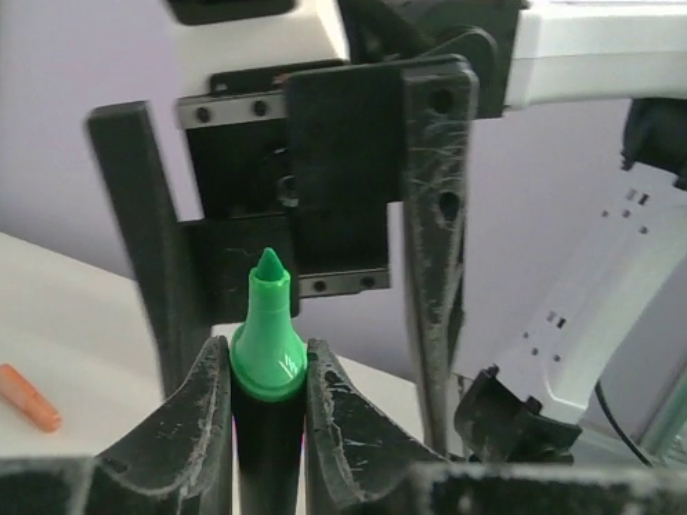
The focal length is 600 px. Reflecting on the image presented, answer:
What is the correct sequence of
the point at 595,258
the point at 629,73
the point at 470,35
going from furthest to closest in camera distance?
the point at 595,258
the point at 629,73
the point at 470,35

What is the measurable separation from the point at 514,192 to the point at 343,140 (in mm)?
599

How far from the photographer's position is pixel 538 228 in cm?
77.8

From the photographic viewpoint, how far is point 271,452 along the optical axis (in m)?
0.125

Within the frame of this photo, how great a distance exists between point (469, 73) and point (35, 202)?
830mm

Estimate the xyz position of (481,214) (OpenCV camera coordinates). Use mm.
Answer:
(173, -53, 782)

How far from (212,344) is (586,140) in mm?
705

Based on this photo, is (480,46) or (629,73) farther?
(629,73)

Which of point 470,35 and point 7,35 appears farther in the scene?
point 7,35

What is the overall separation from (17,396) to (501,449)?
40.8cm

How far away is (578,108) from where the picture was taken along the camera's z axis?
735 millimetres

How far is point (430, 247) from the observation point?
0.195 m

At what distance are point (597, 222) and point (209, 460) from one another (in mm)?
450

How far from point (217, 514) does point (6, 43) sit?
0.922m

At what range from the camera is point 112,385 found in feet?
1.860

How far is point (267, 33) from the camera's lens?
0.665 feet

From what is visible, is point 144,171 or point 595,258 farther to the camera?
point 595,258

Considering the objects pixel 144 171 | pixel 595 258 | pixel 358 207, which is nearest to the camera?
pixel 144 171

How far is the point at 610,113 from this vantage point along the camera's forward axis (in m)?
0.733

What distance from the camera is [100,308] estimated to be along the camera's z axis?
70.4 cm

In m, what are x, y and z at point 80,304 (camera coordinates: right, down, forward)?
(-0.323, 0.058, 0.697)

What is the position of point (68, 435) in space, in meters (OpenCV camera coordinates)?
(-0.237, 0.153, 0.481)

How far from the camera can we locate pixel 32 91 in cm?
81.1
